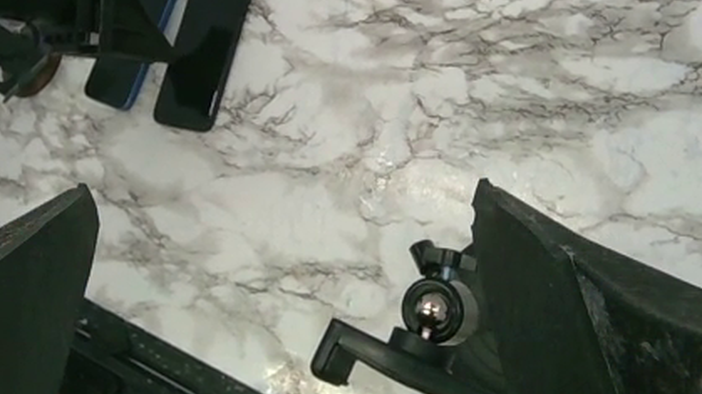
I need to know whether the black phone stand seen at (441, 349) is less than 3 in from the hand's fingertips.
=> no
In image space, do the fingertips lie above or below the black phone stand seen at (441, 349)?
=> above
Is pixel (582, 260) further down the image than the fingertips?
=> yes
